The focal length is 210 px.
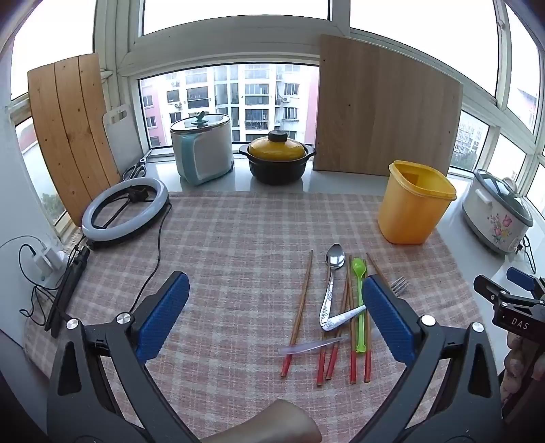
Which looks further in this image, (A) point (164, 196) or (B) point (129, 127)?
(B) point (129, 127)

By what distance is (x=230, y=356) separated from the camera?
0.225 meters

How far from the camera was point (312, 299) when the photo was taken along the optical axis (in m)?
0.297

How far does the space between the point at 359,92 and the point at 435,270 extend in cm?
49.1

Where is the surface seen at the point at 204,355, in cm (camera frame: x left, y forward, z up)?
(9.1, 22.2, -18.5)

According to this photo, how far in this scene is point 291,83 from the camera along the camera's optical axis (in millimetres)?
574

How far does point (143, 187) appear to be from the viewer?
49.1 cm

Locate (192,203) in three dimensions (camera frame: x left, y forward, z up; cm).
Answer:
(19.0, 46.9, 2.7)

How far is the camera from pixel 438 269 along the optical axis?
0.325 m

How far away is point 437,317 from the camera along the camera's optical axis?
246 millimetres

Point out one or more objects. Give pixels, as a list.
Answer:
- green plastic spoon (358,296)

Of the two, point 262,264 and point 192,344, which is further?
point 262,264

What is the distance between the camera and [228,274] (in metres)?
0.327

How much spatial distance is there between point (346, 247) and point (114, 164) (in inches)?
27.37

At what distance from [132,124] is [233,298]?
68.0 centimetres

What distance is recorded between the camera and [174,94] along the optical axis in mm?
573

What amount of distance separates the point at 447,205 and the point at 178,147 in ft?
2.004
